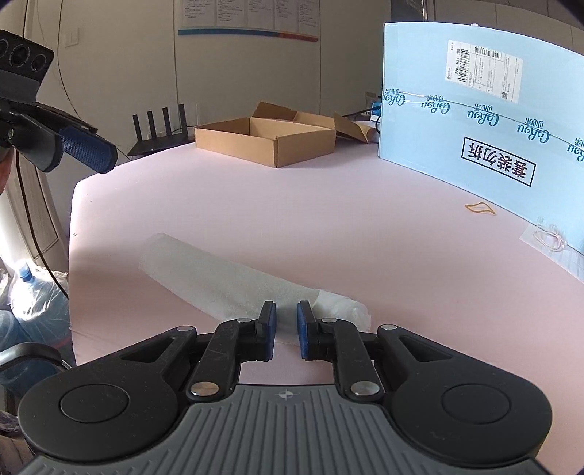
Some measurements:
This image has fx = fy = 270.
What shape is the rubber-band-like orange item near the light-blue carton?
A thin, uneven loop

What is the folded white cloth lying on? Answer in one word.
Table

So how far away from us is the tall light-blue carton at x=493, y=128 in this picture? Tell me briefly.
About 11.4 in.

What's the distance to the open cardboard box at x=266, y=143 from the camera position? Tell me briefly.
It's roughly 16.3 in from the lens.

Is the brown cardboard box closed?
No, the brown cardboard box is open.

Estimate the distance between the camera and the pink table at x=329, y=227. Tell me briefly.
The pink table at x=329, y=227 sits about 10.6 in away.

